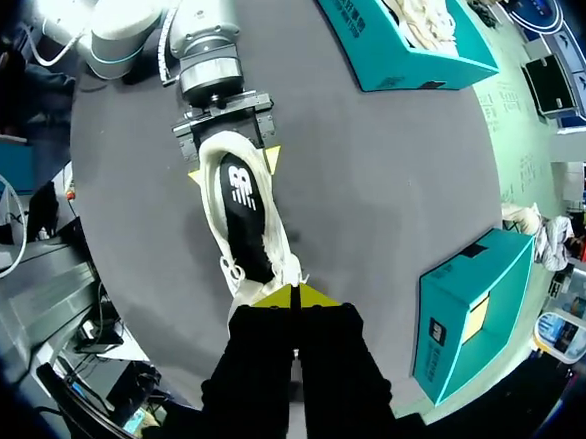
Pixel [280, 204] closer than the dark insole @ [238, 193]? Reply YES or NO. NO.
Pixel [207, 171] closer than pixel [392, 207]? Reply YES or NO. YES.
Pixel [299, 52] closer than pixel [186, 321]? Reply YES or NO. YES.
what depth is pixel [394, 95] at Approximately 30.5 centimetres.
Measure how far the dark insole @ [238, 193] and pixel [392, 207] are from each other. Approximately 24.9 centimetres.
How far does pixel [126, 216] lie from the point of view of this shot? Approximately 28.8 centimetres.
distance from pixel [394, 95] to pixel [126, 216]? Approximately 52.7 centimetres.
